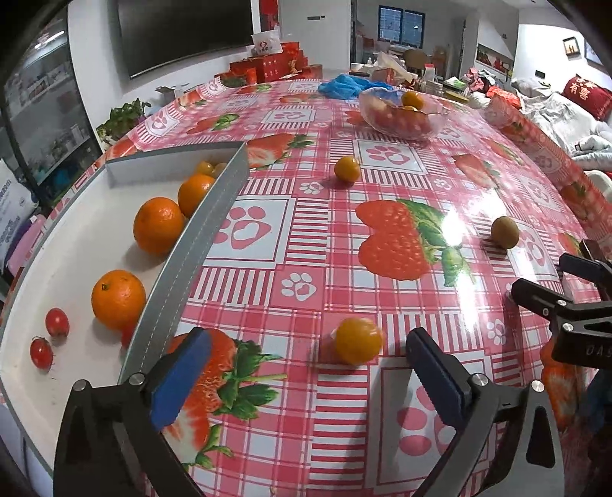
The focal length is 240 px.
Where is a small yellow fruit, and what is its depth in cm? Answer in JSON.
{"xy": [358, 345], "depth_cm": 9.9}
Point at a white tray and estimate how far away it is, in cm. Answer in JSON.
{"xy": [191, 245], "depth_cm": 12.6}
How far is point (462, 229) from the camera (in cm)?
16.3
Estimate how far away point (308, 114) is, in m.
0.32
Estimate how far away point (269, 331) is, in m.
0.12
